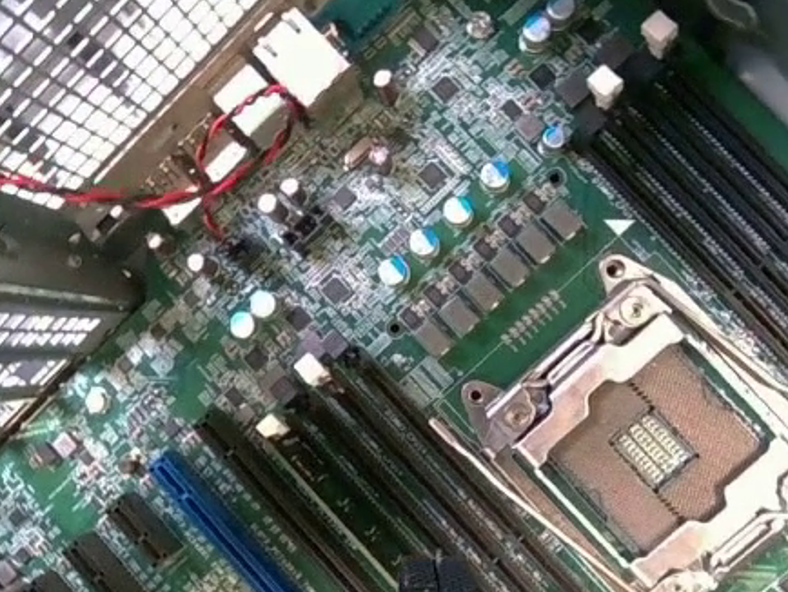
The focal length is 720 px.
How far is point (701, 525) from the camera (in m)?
0.207
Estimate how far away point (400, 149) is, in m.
0.222
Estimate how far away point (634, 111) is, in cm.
21.0
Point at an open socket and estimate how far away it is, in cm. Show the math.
Position in the image: (670, 458)
Edge pixels: (571, 545), (751, 356)
Size in the image = √((751 − 571)² + (545 − 356)²) = 261 px
Real size ≈ 7.6 cm
Depth = focal length × real size / size in the image = 720 × 7.6 / 261 = 21.0 cm
